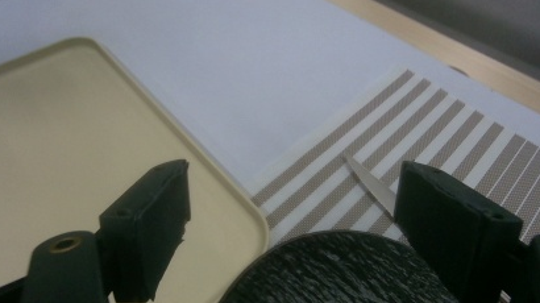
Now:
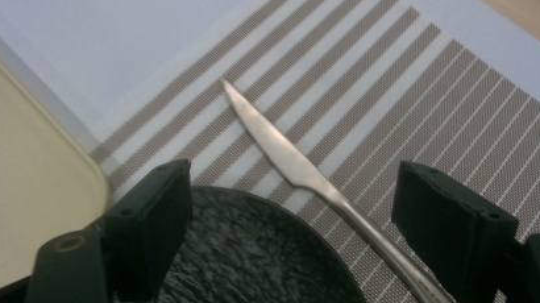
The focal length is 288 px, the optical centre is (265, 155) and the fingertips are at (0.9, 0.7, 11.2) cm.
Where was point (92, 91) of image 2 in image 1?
[244, 157]
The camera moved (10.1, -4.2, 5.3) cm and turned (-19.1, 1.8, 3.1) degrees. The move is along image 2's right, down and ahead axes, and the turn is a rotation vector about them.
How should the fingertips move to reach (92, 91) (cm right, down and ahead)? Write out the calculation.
Same point in image 1: (244, 157)
Lens distortion: small
Without the rotation = (244, 157) rotated by (19.1, -1.8, -3.1) degrees = (231, 59)
Parallax in x = 231 − 92 = 139 px
Pixels from centre = 231 − 265 = -34 px
Depth = (focal length × move right − pixels from centre × move ahead) ÷ parallax = (288 × 10.1 − (-34) × 5.3) ÷ 139 = (2908.8 − (-180.2)) ÷ 139 = 3089 ÷ 139 = 22.2 cm
Right of the camera ≈ -13.5 cm
Down from the camera ≈ -5.0 cm
Offset = (right, down, depth) − fingertips = (-13.5, -5.0, 22.2) − (0.9, 0.7, 11.2) = (-14.4, -5.7, 11.0) cm
Between the fingers? no
